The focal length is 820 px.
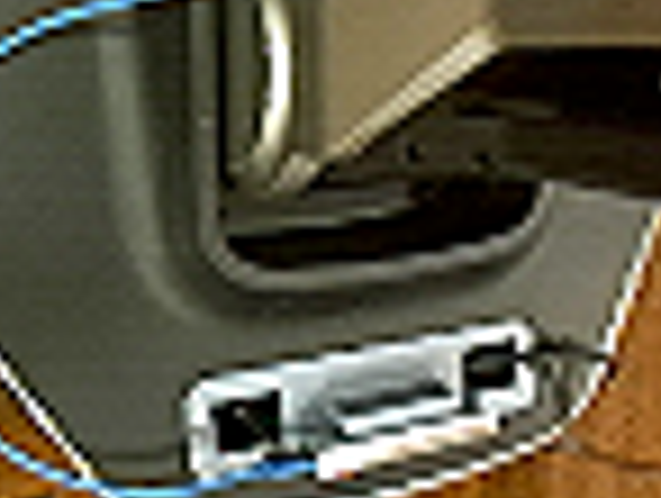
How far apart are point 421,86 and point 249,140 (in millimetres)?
92

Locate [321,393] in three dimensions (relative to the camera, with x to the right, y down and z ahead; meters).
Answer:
(-0.007, 0.076, 0.450)

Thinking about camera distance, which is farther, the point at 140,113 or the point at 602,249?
the point at 602,249

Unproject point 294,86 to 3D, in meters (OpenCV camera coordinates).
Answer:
(-0.015, -0.066, 0.329)

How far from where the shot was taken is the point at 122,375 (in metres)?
0.393

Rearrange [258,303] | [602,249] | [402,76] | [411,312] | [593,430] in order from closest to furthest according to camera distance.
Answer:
[402,76] → [258,303] → [411,312] → [602,249] → [593,430]

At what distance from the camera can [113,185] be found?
0.373 metres

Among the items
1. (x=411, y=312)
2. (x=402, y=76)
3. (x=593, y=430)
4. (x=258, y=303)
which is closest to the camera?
(x=402, y=76)

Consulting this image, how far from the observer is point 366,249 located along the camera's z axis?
45.8 cm

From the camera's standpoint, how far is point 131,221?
379 mm

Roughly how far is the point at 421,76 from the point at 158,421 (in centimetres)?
22.0

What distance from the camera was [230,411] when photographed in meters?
0.422

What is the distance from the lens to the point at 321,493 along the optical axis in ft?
1.490

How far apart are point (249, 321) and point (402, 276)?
85mm

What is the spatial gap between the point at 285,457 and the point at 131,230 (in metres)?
0.143

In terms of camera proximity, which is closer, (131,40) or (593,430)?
(131,40)

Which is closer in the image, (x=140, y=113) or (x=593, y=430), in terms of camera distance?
(x=140, y=113)

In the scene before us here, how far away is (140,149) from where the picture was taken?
37.3 centimetres

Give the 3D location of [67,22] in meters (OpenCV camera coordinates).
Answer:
(-0.118, -0.103, 0.353)

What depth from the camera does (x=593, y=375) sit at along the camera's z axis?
56.5 cm

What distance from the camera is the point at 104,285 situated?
38.0 centimetres

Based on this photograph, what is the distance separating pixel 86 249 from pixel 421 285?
0.644ft

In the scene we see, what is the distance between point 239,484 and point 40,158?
196mm
